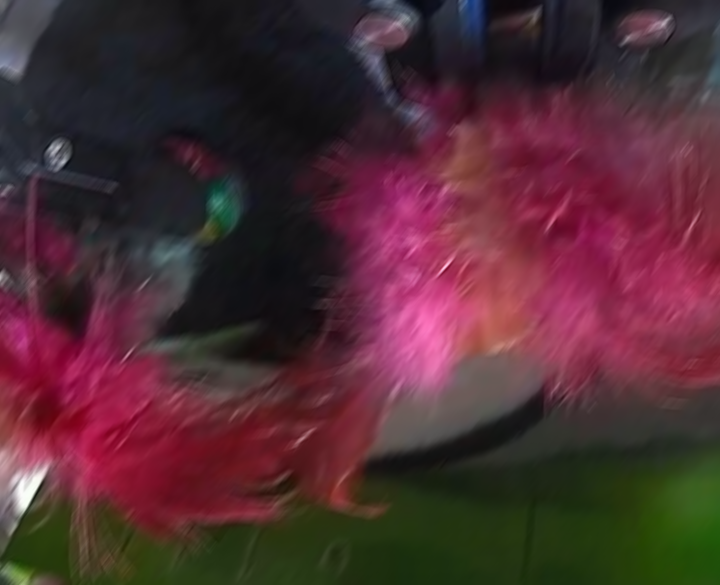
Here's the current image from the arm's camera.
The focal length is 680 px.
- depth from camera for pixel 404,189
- 0.094 m
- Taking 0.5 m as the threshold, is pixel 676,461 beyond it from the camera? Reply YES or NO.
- NO
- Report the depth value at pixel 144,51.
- 0.172 m
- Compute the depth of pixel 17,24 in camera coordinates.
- 0.178 m
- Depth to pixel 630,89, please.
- 0.085 m
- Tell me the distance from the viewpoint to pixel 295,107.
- 0.171 m
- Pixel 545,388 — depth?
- 0.207 m
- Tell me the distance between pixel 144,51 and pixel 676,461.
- 0.204 m
